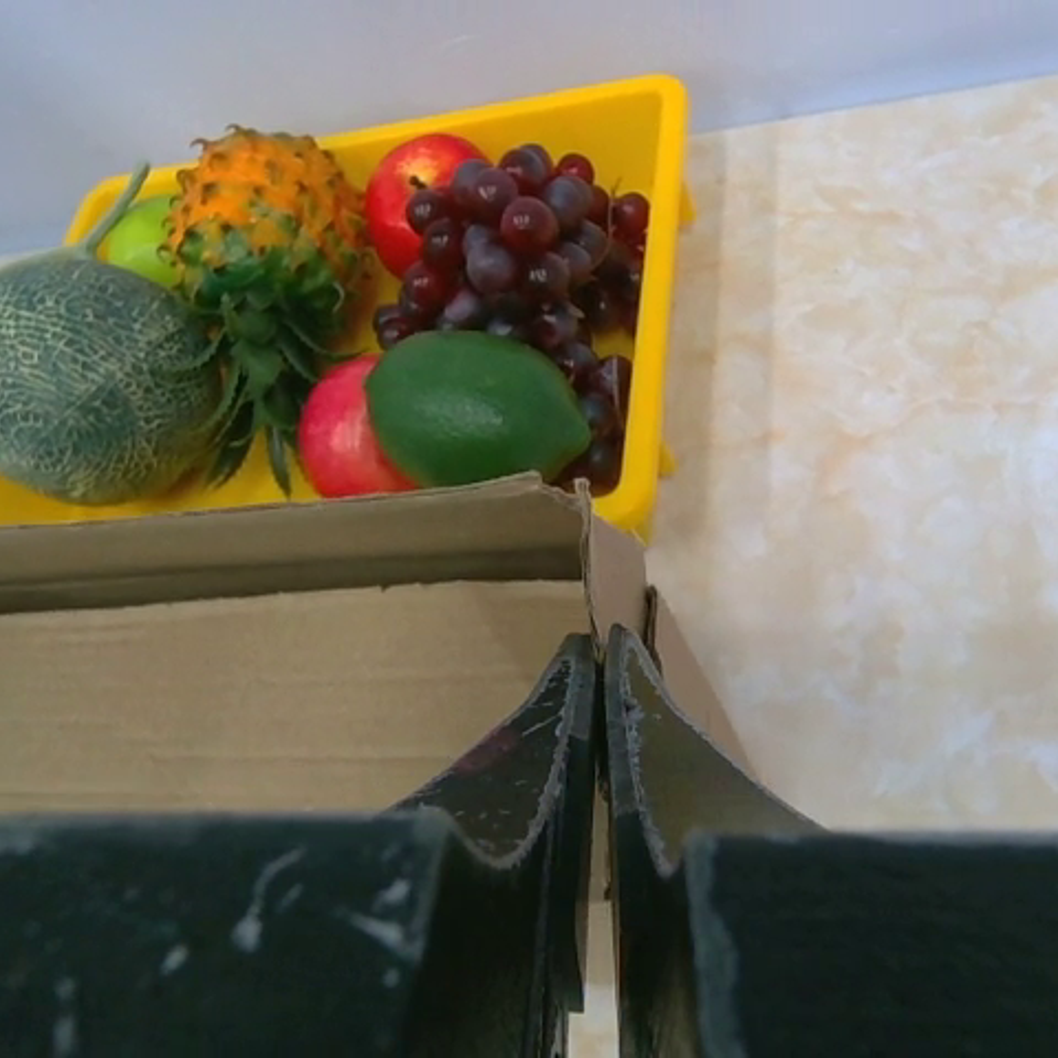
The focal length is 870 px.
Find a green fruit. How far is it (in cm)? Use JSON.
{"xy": [466, 406], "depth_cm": 30.5}
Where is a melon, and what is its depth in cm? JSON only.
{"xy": [76, 375], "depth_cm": 38.3}
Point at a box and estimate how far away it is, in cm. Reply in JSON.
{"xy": [285, 655], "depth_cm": 20.3}
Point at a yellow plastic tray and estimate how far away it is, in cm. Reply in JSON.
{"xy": [629, 126], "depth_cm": 43.2}
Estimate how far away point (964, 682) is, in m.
0.322
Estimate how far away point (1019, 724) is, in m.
0.311
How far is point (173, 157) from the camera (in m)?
0.545
